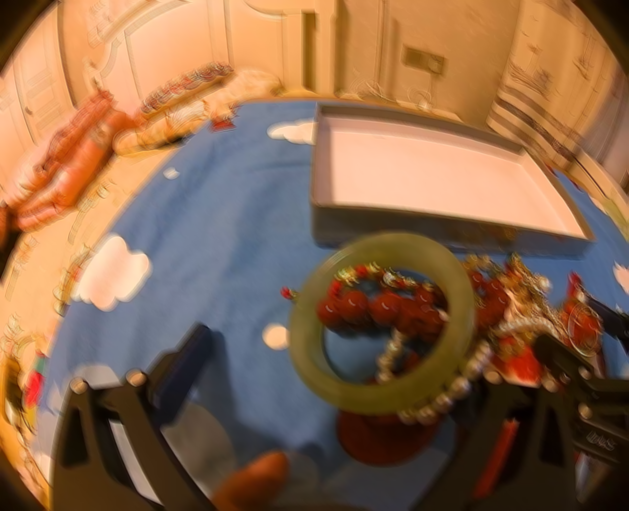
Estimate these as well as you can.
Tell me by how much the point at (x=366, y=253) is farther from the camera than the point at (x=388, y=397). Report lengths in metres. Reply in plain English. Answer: The point at (x=366, y=253) sits deeper in the scene than the point at (x=388, y=397), by 0.038 metres.
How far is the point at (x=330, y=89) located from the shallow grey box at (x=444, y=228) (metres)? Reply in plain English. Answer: The vector from the point at (x=330, y=89) to the shallow grey box at (x=444, y=228) has a length of 0.949 metres.
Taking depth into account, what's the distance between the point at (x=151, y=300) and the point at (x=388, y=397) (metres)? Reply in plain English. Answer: The point at (x=151, y=300) and the point at (x=388, y=397) are 0.135 metres apart.
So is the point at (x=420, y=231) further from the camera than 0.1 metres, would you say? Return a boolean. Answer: True
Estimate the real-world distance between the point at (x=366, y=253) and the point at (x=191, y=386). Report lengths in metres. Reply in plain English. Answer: The vector from the point at (x=366, y=253) to the point at (x=191, y=386) has a length of 0.097 metres.
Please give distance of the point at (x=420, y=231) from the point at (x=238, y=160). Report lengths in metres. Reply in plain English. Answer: The 3D distance between the point at (x=420, y=231) and the point at (x=238, y=160) comes to 0.169 metres.
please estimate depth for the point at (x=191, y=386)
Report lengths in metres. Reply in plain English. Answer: The point at (x=191, y=386) appears at a camera distance of 0.080 metres.
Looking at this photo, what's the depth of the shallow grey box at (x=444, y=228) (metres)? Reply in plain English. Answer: The shallow grey box at (x=444, y=228) sits 0.126 metres from the camera.
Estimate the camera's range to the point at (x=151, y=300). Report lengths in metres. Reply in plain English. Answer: The camera sees the point at (x=151, y=300) at a depth of 0.121 metres.
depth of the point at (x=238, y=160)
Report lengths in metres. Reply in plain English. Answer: Looking through the camera, the point at (x=238, y=160) is about 0.204 metres away.
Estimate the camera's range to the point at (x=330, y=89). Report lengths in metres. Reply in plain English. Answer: Relative to the camera, the point at (x=330, y=89) sits at a depth of 0.803 metres.
